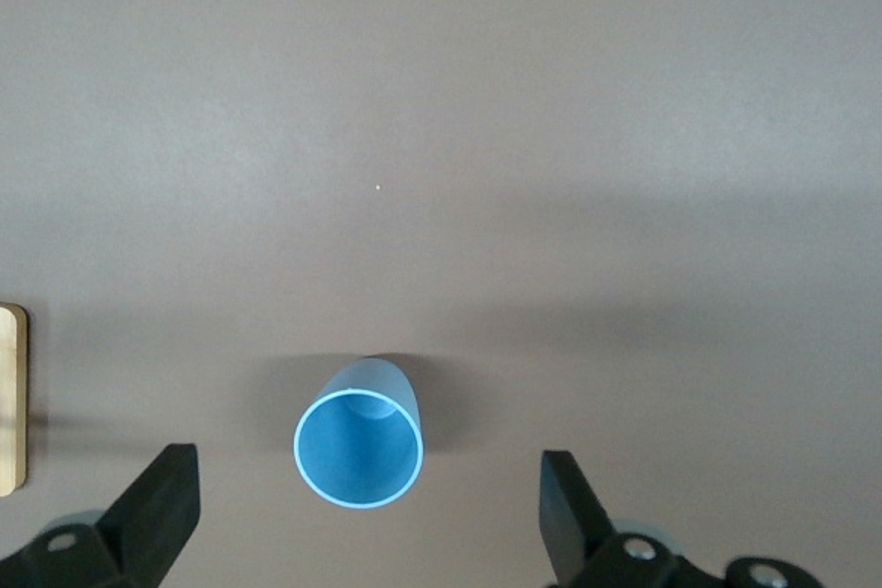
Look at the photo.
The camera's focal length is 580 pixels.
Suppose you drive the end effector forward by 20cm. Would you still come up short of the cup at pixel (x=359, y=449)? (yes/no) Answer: yes
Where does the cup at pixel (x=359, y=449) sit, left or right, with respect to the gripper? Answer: left
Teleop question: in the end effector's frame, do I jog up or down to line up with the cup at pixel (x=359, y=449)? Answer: down
